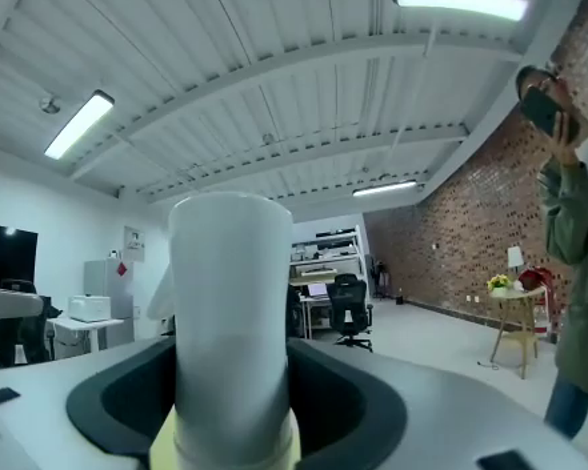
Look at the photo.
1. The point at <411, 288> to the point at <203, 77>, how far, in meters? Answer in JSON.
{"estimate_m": 5.65}
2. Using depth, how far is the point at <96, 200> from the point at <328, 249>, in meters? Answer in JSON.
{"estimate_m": 4.12}
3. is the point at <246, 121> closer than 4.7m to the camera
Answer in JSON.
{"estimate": true}
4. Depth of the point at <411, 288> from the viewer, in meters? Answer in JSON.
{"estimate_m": 4.80}
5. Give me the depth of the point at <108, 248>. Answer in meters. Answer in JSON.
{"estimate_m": 2.15}
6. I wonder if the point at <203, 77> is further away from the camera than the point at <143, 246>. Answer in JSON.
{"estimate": false}
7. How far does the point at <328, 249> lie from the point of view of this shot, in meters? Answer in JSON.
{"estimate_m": 4.02}
